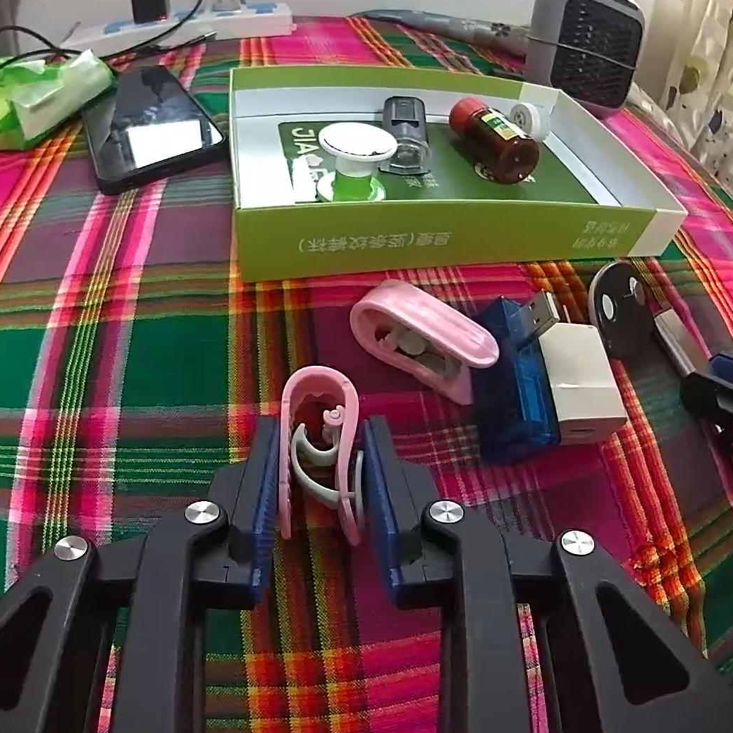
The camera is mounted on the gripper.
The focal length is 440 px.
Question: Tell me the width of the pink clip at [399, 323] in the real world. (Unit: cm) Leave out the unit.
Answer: 2.6

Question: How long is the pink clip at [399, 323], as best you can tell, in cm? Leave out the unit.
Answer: 4.1

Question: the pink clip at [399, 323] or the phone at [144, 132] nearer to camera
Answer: pink clip

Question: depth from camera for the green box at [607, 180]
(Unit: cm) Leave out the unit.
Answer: 23.5

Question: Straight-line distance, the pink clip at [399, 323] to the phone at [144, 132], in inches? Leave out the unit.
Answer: 7.5

